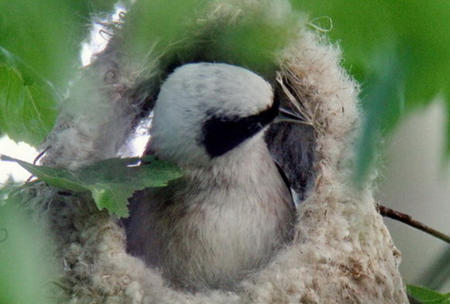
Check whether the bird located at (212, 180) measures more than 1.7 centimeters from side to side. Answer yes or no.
yes
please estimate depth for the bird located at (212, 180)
approx. 16.2 centimeters
